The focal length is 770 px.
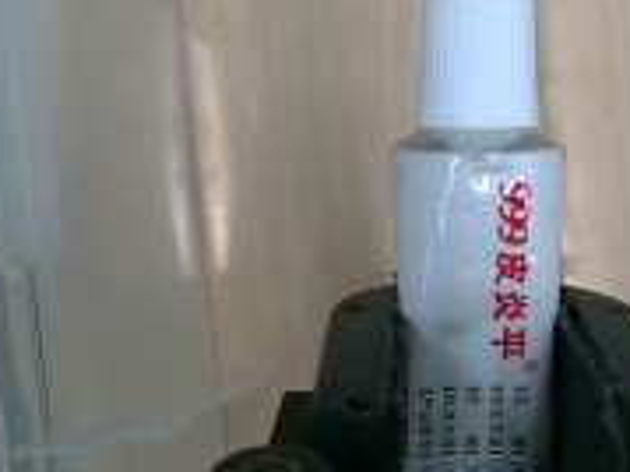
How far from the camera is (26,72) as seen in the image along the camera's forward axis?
0.723ft

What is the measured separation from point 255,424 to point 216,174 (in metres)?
0.068

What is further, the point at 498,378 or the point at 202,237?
the point at 202,237

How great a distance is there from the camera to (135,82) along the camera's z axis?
217 mm

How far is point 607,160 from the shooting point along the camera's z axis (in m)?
0.201

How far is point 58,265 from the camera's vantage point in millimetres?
215

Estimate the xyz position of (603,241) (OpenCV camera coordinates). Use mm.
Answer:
(78, 1, 199)

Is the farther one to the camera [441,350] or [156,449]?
[156,449]

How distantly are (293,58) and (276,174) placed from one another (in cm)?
3.2

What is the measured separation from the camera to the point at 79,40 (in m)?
0.220

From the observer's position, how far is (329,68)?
0.695 ft

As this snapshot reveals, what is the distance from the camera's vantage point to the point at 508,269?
0.288 ft

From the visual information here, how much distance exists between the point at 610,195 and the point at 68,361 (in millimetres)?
152

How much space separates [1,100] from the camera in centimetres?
22.0

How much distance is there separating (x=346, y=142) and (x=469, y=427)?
5.10 inches

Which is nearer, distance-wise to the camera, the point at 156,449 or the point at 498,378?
the point at 498,378

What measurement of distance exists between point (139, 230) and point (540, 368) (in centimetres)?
14.5

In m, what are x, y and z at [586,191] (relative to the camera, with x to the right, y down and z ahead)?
(0.073, -0.012, 0.201)

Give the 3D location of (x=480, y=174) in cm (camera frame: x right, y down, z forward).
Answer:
(1.9, -0.7, 8.7)

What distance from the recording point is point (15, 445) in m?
0.211

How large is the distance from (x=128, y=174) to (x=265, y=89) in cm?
4.3
